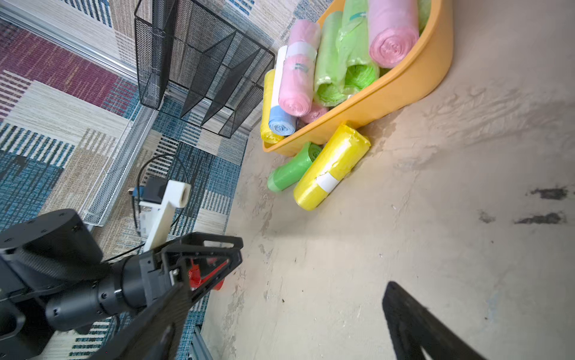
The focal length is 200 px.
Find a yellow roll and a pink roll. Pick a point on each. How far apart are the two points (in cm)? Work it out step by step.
Yellow roll: pixel (348, 145), depth ≈ 27.3 cm
Pink roll: pixel (296, 88), depth ≈ 28.5 cm
Gap in the image plane ≈ 10.4 cm
Depth gap = 28.5 - 27.3 = 1.2 cm
Straight-line distance = √(gap in the image plane² + depth gap²) = √(10.4² + 1.2²) = 10.5 cm
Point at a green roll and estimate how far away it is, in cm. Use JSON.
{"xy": [286, 175], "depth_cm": 40.8}
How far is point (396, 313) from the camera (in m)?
0.083
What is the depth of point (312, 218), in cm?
35.4
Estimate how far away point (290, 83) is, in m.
0.288
